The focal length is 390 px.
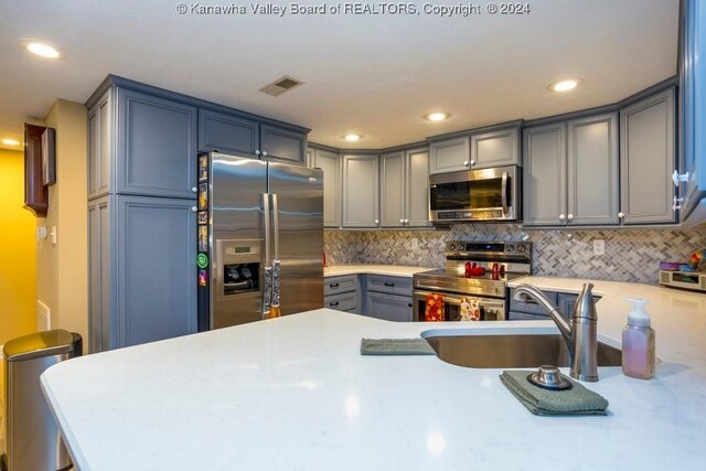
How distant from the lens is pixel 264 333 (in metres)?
1.45

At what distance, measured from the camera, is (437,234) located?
13.8 feet

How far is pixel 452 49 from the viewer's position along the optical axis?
6.64 feet

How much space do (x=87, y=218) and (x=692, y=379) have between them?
3.40 m

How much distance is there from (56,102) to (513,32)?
298 centimetres

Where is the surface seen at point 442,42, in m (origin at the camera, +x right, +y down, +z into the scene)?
(0.45, -0.97, 1.96)

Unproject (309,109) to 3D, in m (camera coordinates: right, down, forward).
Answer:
(-0.33, -0.96, 2.97)

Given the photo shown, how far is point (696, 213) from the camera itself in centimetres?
93

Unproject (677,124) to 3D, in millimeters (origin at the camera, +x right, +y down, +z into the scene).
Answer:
(1972, -676, 2373)

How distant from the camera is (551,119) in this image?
10.3ft

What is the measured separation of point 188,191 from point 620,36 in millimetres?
2652

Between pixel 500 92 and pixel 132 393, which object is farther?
pixel 500 92

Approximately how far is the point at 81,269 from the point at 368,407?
2830mm

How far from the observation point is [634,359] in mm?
1031

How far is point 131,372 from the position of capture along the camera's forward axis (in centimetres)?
108

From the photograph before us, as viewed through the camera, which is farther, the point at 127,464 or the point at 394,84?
the point at 394,84

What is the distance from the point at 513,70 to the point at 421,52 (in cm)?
61

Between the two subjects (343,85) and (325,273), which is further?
(325,273)

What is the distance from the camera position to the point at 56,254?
112 inches

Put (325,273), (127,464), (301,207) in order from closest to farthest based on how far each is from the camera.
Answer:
(127,464), (301,207), (325,273)

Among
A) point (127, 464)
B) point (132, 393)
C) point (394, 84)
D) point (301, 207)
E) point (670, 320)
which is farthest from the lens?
point (301, 207)

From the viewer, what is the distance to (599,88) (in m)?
2.55

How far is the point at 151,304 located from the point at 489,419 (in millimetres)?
2356
